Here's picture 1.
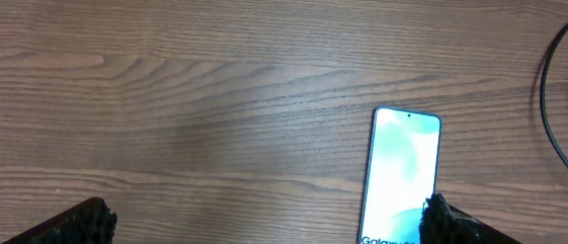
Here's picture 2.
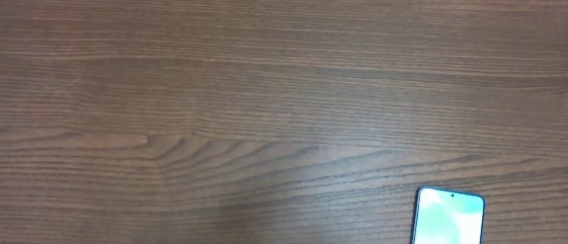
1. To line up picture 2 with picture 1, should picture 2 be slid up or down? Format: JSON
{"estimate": "up"}
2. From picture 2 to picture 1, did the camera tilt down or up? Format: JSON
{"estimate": "down"}
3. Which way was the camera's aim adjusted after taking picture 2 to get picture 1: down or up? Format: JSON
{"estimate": "down"}
